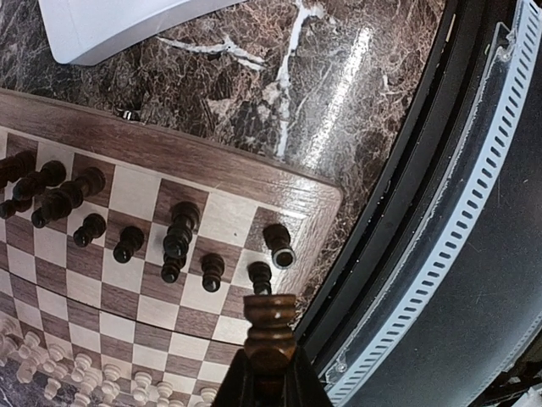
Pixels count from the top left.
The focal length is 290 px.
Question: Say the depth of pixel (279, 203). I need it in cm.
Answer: 17.9

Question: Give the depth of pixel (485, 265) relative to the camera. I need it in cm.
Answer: 25.1

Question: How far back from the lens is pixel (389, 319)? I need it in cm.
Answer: 25.6

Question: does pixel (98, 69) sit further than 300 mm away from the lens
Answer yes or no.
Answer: no

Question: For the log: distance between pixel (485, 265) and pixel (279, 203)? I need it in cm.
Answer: 25.5

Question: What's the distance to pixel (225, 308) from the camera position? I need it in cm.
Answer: 20.1

